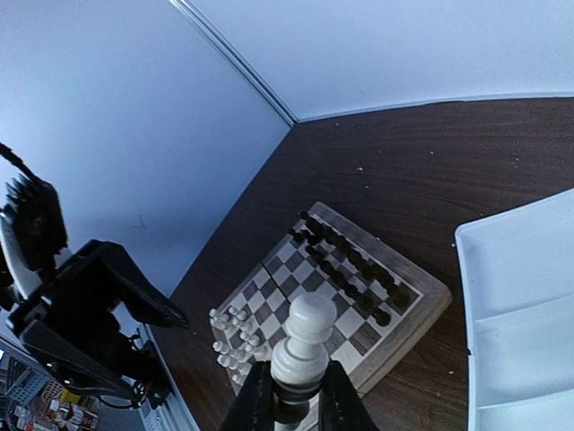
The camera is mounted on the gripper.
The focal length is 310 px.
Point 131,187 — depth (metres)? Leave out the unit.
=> 0.683
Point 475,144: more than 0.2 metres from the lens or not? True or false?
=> true
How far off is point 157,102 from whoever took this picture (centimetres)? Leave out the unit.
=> 69.5
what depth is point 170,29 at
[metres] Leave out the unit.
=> 0.680
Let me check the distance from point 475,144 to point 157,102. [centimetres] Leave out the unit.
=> 71.3
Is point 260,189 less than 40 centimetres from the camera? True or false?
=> false
